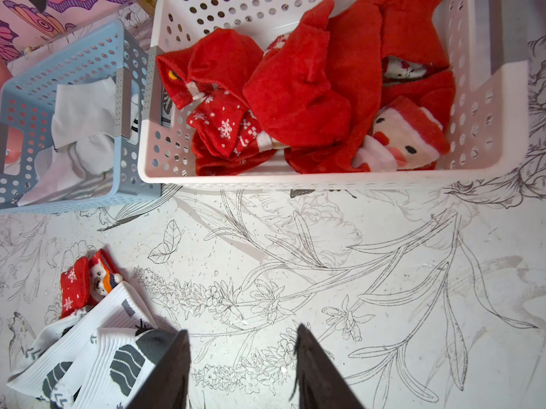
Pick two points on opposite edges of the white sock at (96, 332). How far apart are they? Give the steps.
Real span ≈ 20.6 cm
Endpoints: (12, 388), (143, 302)
Span in pixels = √((143 − 12)² + (388 − 302)²) = 157 px
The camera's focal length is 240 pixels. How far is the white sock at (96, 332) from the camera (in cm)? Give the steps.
Depth = focal length × real span ÷ span in pixels = 240 × 20.6 ÷ 157 = 31.5 cm
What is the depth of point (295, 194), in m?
0.266
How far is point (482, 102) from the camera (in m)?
0.158
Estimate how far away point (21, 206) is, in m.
0.339
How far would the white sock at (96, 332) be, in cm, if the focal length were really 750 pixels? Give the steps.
Depth = focal length × real span ÷ span in pixels = 750 × 20.6 ÷ 157 = 98.4 cm
